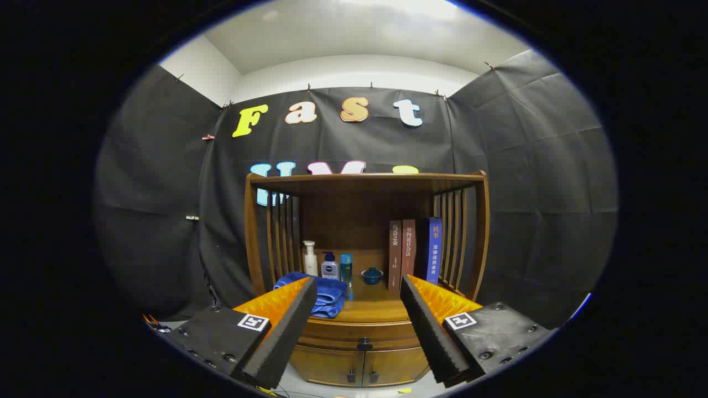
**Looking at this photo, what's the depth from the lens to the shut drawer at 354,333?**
The camera is 13.1 in from the shut drawer at 354,333.

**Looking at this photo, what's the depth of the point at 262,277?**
The camera is 15.2 in from the point at 262,277.

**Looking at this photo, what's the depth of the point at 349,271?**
The camera is 22.8 in from the point at 349,271.

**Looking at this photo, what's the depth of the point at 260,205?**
The camera is 39.2 in from the point at 260,205.

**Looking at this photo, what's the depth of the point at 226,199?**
The camera is 39.2 in from the point at 226,199.

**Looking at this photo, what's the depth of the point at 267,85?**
The camera is 44.9 in from the point at 267,85.

